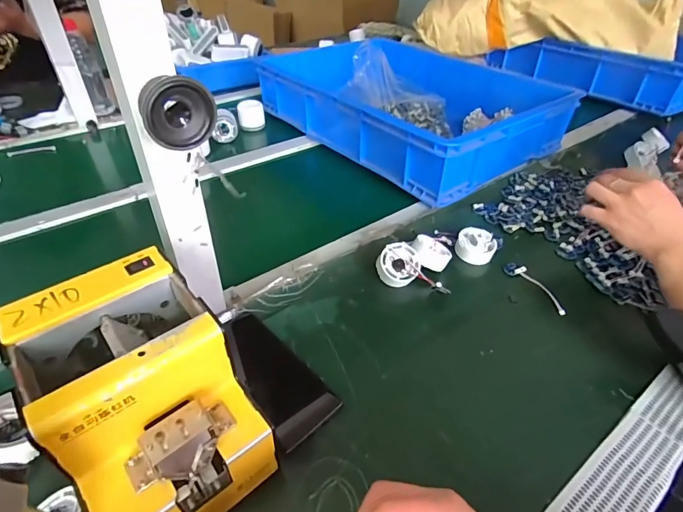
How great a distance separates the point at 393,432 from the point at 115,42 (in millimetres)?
396

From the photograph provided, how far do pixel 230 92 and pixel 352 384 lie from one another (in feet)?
3.156

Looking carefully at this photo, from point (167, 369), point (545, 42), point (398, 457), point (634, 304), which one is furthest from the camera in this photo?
point (545, 42)

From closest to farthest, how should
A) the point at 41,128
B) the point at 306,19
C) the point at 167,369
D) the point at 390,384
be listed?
the point at 167,369, the point at 390,384, the point at 41,128, the point at 306,19

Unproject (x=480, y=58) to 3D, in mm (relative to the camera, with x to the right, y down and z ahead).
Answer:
(460, -656, 1328)

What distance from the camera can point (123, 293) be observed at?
0.322 metres

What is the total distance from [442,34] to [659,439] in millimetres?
1115

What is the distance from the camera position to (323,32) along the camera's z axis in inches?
90.13

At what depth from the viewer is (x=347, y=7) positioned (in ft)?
7.106

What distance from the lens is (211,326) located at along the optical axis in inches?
11.51

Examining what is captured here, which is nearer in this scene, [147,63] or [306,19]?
[147,63]

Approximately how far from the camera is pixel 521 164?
0.787 meters

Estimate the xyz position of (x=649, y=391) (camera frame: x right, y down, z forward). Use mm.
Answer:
(325, 144, 422)

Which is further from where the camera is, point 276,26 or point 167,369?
point 276,26

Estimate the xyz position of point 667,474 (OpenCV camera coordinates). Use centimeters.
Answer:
(29.6, 19.8, 36.3)

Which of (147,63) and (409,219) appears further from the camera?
(409,219)

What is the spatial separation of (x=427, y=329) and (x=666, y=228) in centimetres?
29.4

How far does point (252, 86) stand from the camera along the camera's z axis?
1.113 m

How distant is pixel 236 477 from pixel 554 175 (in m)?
0.739

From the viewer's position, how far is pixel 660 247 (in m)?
0.455

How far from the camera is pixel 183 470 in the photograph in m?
0.280

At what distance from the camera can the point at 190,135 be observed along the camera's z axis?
31.4 centimetres

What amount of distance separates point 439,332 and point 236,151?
65.3 centimetres
